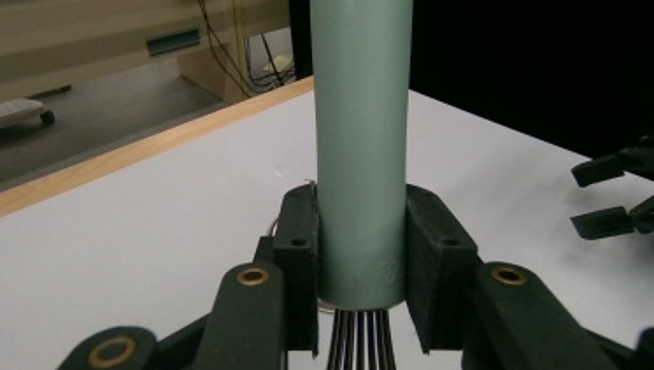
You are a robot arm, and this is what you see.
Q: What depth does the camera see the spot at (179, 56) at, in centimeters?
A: Approximately 195.1 centimeters.
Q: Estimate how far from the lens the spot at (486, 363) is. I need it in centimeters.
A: 6.9 centimeters.
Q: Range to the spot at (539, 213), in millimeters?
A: Maybe 393 millimeters.
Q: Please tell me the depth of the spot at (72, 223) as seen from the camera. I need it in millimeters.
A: Close to 358 millimeters.
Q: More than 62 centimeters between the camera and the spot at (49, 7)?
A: yes
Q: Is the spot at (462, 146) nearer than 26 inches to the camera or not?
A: yes
